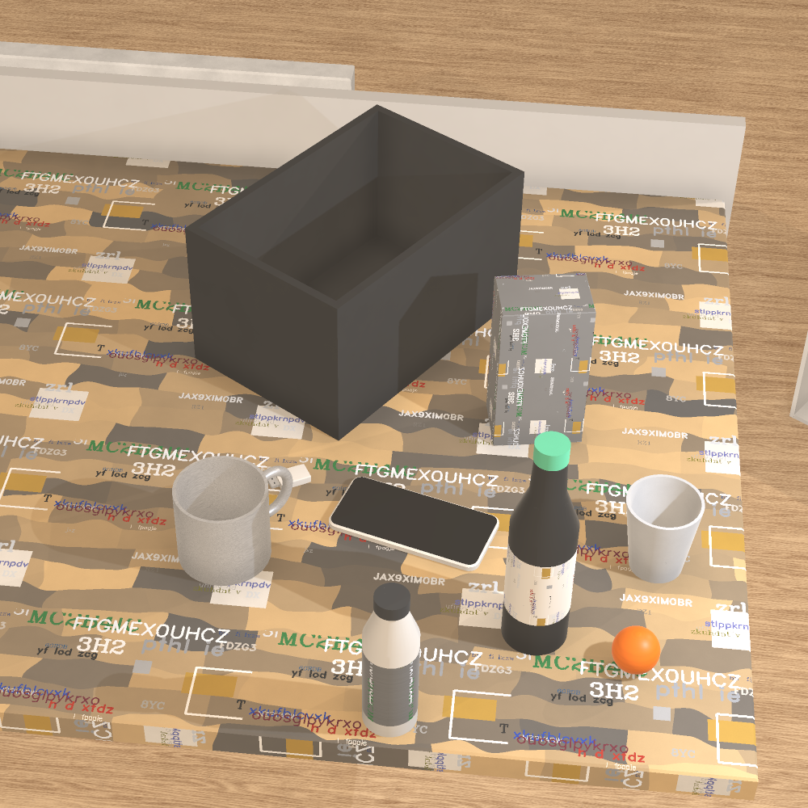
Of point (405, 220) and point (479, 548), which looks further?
point (405, 220)

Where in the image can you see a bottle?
[541, 553]

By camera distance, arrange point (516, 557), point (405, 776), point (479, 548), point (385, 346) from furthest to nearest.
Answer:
point (405, 776) > point (385, 346) > point (479, 548) > point (516, 557)

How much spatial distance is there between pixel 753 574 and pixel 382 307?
4.209ft

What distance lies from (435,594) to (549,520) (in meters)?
0.196

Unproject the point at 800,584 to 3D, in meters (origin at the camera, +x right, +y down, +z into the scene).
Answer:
(0.627, 0.286, 2.825)

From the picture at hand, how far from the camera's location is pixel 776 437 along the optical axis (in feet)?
10.107

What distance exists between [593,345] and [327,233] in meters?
0.319

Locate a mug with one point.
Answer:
[225,499]

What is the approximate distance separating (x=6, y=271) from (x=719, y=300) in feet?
2.611

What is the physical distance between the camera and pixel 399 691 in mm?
1486

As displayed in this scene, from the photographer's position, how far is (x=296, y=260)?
194.7 cm

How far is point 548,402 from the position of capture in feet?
5.790

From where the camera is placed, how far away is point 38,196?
2107 millimetres

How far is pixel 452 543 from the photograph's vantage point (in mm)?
1685

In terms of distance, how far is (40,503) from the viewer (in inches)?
67.99

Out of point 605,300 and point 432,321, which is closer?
point 432,321

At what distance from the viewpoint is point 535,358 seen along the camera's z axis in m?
1.725

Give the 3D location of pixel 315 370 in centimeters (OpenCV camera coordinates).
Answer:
(-8.7, -3.3, 176.2)
